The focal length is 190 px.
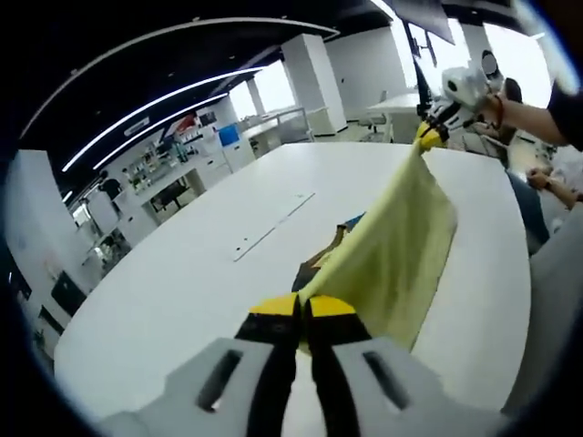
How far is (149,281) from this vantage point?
42.4cm

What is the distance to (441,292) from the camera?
207 mm

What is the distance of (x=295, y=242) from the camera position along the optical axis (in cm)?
40.6

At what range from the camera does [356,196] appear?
1.573 ft

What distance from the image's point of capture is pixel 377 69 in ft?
11.204

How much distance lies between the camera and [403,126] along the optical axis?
6.700 ft

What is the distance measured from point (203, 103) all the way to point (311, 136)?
5451mm

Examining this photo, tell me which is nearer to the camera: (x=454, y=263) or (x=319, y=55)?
(x=454, y=263)

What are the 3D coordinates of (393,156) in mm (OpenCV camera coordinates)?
(343, -209, 619)

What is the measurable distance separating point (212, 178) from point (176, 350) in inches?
86.27

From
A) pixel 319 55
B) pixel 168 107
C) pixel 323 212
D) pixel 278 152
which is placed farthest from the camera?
pixel 168 107

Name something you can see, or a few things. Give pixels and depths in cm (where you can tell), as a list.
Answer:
- white table (181, 273): 42.0 cm
- yellow garment (391, 249)
- dark folded clothes (322, 259)

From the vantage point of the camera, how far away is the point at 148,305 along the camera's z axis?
1.125 ft

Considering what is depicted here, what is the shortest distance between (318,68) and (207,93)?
4.160 m

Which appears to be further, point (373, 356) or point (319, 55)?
point (319, 55)

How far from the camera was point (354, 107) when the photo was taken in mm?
4476

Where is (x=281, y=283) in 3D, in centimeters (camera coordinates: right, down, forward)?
(-3.4, 12.5, 32.5)

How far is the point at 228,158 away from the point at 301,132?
1.055m
